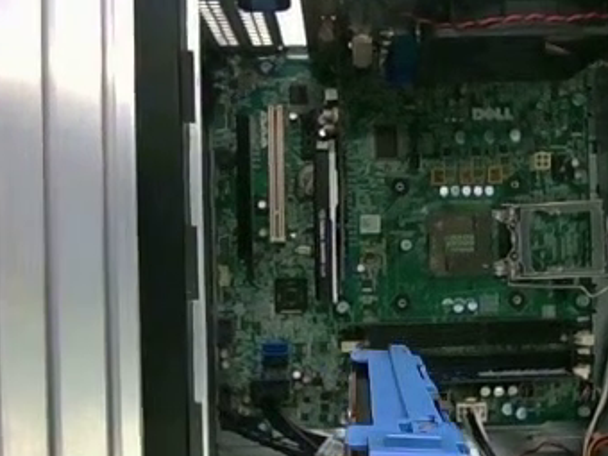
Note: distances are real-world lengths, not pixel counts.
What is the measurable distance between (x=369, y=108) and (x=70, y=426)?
0.29m

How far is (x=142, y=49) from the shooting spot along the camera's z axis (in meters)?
0.31

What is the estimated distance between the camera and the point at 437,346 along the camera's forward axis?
0.45m

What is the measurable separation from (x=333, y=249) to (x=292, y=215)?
0.07m

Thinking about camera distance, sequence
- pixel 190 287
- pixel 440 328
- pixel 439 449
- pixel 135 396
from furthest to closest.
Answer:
pixel 135 396 → pixel 440 328 → pixel 190 287 → pixel 439 449

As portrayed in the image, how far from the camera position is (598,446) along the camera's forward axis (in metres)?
0.43

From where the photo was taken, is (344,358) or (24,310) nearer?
(344,358)

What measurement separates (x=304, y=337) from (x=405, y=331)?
64mm

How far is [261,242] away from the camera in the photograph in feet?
1.50

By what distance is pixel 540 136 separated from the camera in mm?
453

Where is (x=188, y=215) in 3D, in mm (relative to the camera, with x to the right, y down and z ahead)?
(-49, -5, 308)

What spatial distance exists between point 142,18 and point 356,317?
0.23 metres

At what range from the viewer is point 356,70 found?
18.03 inches

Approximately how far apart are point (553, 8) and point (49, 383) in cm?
38.8

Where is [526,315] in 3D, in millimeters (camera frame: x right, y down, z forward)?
(145, 57, 451)

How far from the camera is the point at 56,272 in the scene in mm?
486

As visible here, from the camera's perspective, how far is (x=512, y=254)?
0.45 meters

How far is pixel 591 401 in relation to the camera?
44.5 centimetres

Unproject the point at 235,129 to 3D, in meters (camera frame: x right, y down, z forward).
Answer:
(-0.043, -0.063, 0.461)

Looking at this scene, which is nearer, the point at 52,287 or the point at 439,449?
the point at 439,449

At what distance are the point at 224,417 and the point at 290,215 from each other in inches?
5.19

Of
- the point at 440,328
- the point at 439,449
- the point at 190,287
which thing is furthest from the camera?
the point at 440,328

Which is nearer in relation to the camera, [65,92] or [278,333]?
[278,333]
